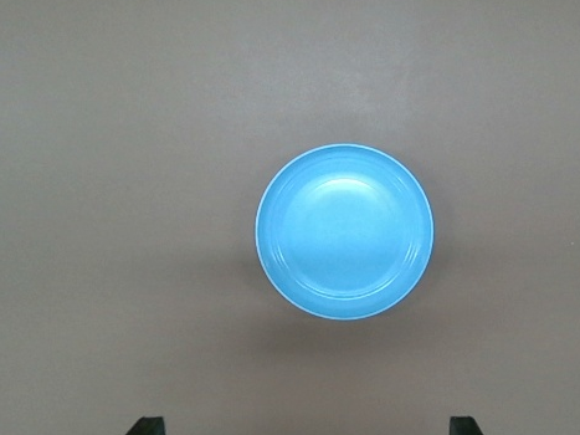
The blue plate at pixel (344,231) — how wide is it in reality in inches? A rough figure will do. Just the number.
Answer: 8
